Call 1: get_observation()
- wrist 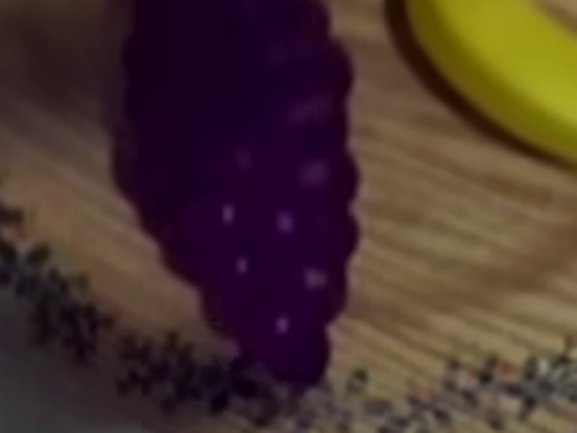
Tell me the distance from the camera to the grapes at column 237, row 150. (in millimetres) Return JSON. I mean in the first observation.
{"estimate_mm": 230}

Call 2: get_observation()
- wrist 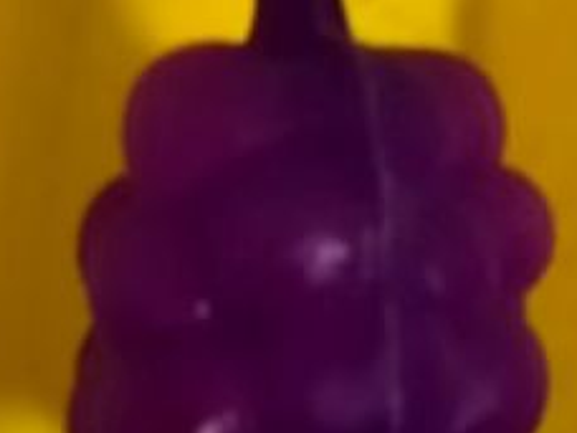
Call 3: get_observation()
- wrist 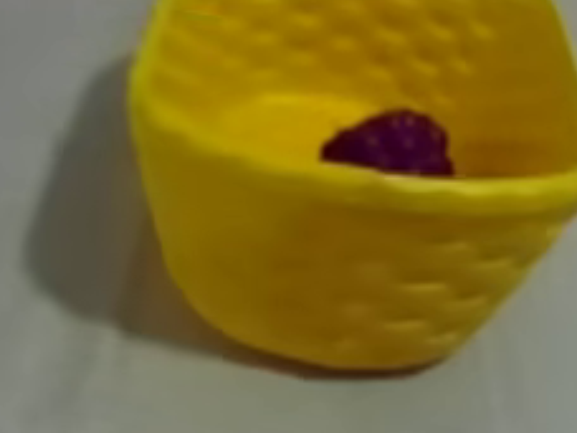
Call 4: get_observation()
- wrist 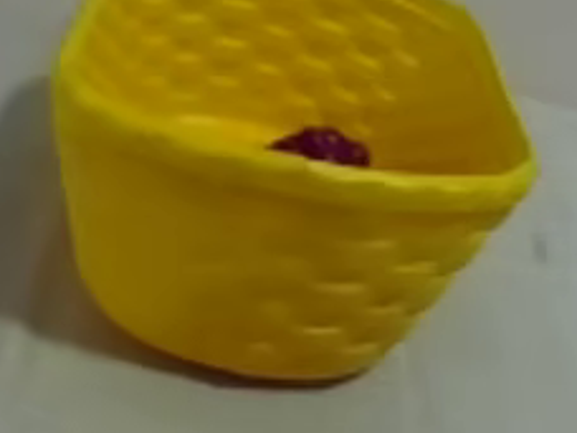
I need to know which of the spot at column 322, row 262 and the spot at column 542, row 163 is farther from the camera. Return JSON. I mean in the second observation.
{"estimate": "spot at column 542, row 163"}

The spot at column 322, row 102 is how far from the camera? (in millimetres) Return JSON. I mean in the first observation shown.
{"estimate_mm": 232}

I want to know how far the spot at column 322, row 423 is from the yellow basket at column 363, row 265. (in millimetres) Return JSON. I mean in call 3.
{"estimate_mm": 77}

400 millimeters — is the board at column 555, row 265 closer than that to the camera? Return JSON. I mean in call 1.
{"estimate": true}

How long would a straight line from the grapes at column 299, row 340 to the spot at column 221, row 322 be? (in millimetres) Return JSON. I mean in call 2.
{"estimate_mm": 9}

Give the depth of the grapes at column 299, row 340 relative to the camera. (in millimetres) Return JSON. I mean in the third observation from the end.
{"estimate_mm": 102}

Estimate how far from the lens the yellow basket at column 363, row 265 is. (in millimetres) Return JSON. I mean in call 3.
{"estimate_mm": 366}

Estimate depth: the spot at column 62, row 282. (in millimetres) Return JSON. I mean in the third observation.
{"estimate_mm": 440}

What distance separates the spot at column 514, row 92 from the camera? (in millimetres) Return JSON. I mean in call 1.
{"estimate_mm": 263}

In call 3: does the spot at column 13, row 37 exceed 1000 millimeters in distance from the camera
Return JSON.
{"estimate": false}

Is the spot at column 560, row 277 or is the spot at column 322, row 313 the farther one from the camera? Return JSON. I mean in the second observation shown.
{"estimate": "spot at column 560, row 277"}

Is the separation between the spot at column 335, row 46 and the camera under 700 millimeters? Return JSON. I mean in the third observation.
{"estimate": true}

